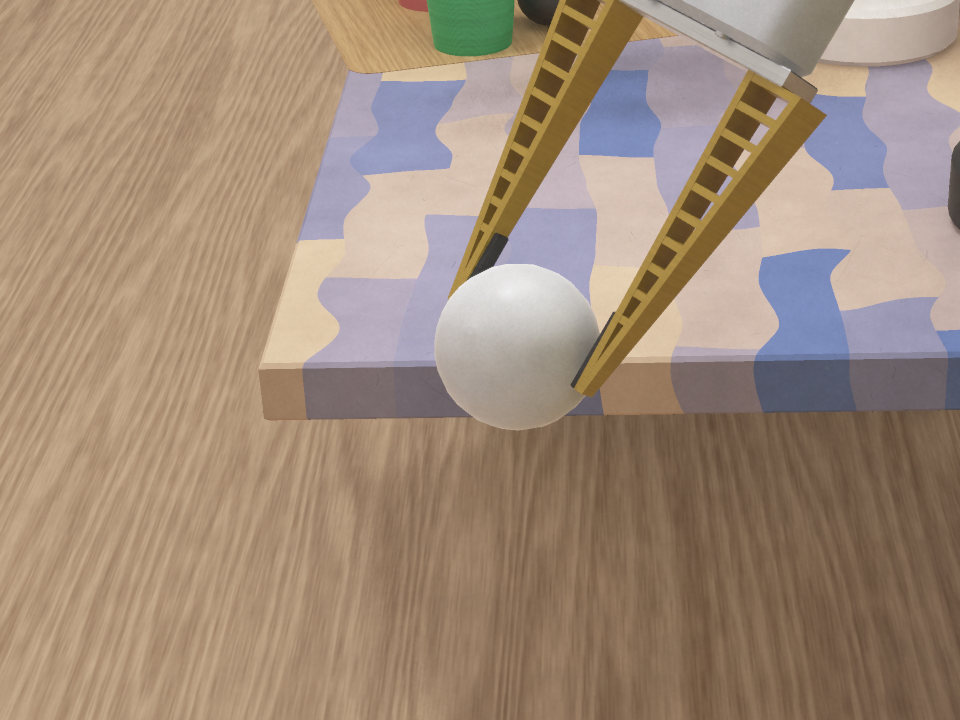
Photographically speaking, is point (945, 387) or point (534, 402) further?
point (945, 387)

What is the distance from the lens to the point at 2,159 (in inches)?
113.32

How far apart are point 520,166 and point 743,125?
82 mm

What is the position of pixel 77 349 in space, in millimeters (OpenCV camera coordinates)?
(-482, -13, 2337)

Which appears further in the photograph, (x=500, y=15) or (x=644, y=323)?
(x=500, y=15)

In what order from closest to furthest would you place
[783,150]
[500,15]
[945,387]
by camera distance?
[783,150]
[945,387]
[500,15]

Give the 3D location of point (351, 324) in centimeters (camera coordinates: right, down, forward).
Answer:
(-5.9, -1.6, 90.0)

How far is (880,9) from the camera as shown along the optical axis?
3.762ft

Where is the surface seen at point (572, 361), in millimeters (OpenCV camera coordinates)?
(30, 0, 643)

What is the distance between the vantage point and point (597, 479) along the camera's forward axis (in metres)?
2.029

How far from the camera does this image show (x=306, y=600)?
6.108 feet

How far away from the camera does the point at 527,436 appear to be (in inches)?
83.13

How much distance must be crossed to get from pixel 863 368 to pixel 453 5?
0.443m

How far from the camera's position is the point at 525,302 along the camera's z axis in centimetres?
64.0

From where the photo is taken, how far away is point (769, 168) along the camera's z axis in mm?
624

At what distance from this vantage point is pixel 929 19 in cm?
115.4

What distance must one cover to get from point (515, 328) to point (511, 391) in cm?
2.1

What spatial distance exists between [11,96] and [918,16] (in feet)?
7.267

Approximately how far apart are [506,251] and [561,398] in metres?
0.321

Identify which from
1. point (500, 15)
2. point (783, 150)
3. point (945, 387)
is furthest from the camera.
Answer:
point (500, 15)

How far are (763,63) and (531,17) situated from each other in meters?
0.639

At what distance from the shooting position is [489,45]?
47.56 inches
